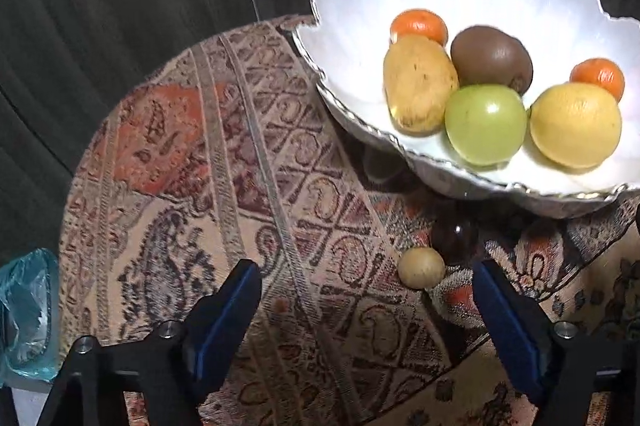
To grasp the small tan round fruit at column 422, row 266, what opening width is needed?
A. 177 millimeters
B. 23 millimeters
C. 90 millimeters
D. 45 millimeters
B
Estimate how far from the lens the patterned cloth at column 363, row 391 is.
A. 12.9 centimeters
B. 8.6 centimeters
A
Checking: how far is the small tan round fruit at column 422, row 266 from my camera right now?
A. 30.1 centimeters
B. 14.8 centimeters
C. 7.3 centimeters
B
